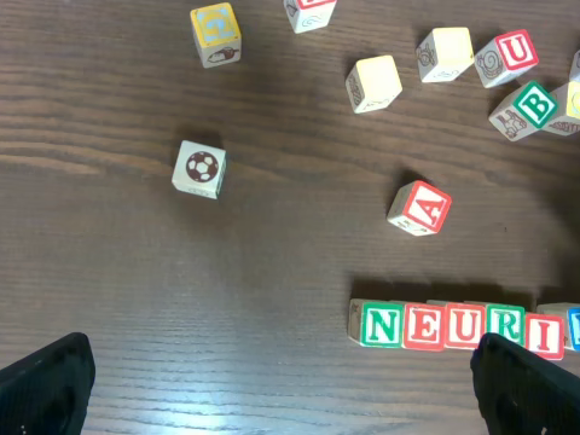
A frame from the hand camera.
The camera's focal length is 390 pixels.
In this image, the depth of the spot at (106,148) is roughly 28 cm.
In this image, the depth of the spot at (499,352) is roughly 8 cm.
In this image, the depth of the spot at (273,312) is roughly 29 cm.
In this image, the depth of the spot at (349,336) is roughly 29 cm.
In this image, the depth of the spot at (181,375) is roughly 27 cm.
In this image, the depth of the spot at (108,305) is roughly 27 cm.
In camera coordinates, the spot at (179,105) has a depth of 30 cm.
